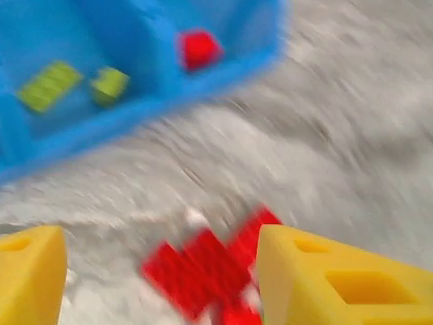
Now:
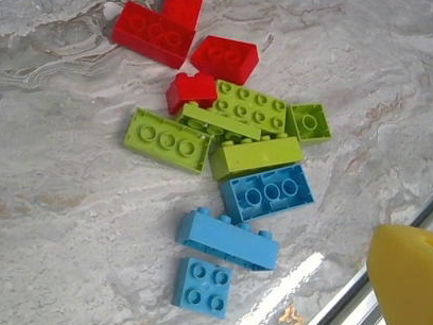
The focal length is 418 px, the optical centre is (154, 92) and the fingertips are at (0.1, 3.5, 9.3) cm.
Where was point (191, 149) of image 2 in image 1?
out of view
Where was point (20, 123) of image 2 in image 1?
[90, 316]
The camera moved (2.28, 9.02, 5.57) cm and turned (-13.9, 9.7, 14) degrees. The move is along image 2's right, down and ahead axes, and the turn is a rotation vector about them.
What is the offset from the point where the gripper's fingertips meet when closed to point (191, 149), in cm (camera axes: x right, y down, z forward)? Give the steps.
Match in image 1: out of view, so can't triangulate
Depth ≈ 32.5 cm
Right of the camera = (x - centre x) · depth / focal length = (191 - 154) · 32.5 / 418 = 2.9 cm
Down from the camera = (y - centre y) · depth / focal length = (149 - 92) · 32.5 / 418 = 4.4 cm
From the fingertips = (right, down, depth) - fingertips = (2.9, 4.4, 32.5) - (0.1, 3.5, 9.3) = (2.8, 0.9, 23.2) cm
Between the fingers? no
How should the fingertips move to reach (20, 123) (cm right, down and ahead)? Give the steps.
Match in image 1: (90, 316)
Lens distortion: small
With the camera's turn undone = (90, 316) rotated by (13.9, -9.7, -14) degrees = (67, 220)
Shift in y = 220 - 123 = 97 px
Pixels from centre = 220 - 92 = 128 px
Depth = (focal length · move down - pixels from centre · move ahead) / shift = (418 · 9.02 - 128 · 5.57) / 97 = (3770.36 - 712.96) / 97 = 3057.4 / 97 = 31.5 cm
Right of the camera = (x - centre x) · depth / focal length = (20 - 154) · 31.5 / 418 = -10.1 cm
Down from the camera = (y - centre y) · depth / focal length = (123 - 92) · 31.5 / 418 = 2.3 cm
From the fingertips = (right, down, depth) - fingertips = (-10.1, 2.3, 31.5) - (0.1, 3.5, 9.3) = (-10.2, -1.2, 22.2) cm
Between the fingers? no
